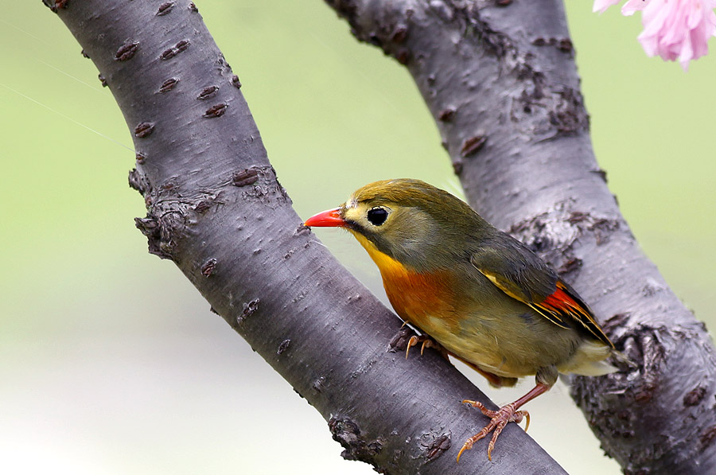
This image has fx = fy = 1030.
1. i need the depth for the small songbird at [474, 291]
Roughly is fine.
341 millimetres.
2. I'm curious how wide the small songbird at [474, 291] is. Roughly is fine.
50 millimetres.
